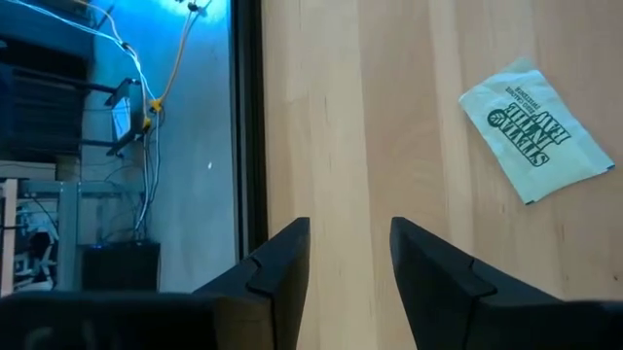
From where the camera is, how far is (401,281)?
94 millimetres

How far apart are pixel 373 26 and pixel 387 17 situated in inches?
0.42

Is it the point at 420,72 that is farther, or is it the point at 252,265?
the point at 420,72

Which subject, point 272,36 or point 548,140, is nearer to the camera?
point 548,140

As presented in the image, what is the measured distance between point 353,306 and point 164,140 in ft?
6.125

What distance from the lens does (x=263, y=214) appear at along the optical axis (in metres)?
0.261

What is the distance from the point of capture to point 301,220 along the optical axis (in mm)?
103

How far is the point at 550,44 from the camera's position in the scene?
5.46 inches

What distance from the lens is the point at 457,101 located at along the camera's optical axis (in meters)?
0.165

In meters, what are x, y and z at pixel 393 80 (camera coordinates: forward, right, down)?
(0.190, 0.048, -0.060)

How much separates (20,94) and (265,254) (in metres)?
2.912

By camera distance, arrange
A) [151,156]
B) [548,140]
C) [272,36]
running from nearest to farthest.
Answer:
1. [548,140]
2. [272,36]
3. [151,156]

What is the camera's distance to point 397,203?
0.605 ft

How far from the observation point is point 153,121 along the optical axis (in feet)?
6.336

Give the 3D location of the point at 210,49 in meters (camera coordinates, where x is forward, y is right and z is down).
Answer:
(1.529, -0.505, -0.632)

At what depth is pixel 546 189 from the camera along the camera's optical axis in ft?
0.447

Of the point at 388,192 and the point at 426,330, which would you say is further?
the point at 388,192

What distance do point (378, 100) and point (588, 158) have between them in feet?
0.354

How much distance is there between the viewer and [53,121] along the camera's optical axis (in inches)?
88.42

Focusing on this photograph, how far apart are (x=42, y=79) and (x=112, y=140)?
70.8 cm

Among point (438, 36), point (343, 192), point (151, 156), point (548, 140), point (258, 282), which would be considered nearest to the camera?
point (258, 282)

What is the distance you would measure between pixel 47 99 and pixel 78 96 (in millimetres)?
193

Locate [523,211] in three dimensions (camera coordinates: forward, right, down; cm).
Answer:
(14.2, 9.5, 1.5)
